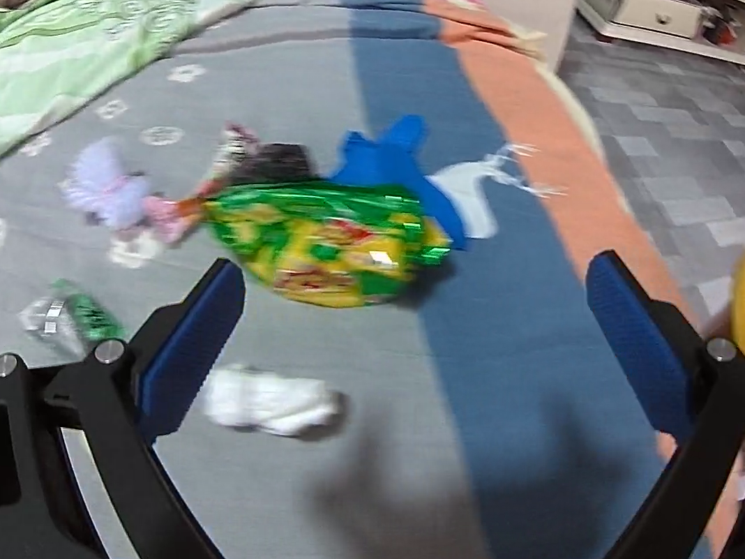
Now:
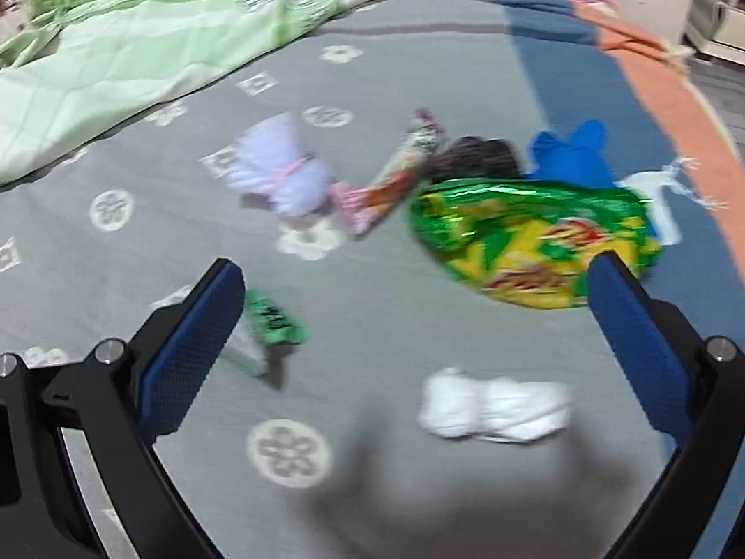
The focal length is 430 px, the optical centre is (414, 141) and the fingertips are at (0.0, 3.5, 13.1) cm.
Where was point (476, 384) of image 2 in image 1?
[246, 378]
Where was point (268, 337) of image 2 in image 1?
[89, 335]
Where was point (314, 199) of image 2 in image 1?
[134, 213]
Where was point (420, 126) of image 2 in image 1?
[231, 138]
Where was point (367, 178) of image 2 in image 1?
[186, 190]
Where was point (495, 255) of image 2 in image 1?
[276, 256]
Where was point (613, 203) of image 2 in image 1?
[385, 200]
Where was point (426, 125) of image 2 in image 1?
[237, 136]
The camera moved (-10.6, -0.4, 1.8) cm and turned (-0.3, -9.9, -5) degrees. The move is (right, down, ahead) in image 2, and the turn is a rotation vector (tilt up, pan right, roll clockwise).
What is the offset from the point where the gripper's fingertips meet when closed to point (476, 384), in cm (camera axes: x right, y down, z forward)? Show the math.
Match in image 1: (246, 378)
Lens distortion: too large to triangulate
Depth by eye ~ 20.7 cm
Right of the camera ~ 3.4 cm
Down from the camera ~ 13.3 cm
From the fingertips = (right, down, depth) - fingertips = (3.4, 13.3, 20.7) - (0.0, 3.5, 13.1) = (3.4, 9.8, 7.6) cm
Between the fingers? no
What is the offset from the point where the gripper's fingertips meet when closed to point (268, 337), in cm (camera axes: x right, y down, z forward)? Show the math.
Match in image 1: (89, 335)
Lens distortion: too large to triangulate
Depth by eye ~ 22.5 cm
Right of the camera ~ -8.6 cm
Down from the camera ~ 11.6 cm
From the fingertips = (right, down, depth) - fingertips = (-8.6, 11.6, 22.5) - (0.0, 3.5, 13.1) = (-8.6, 8.1, 9.4) cm
Between the fingers? no
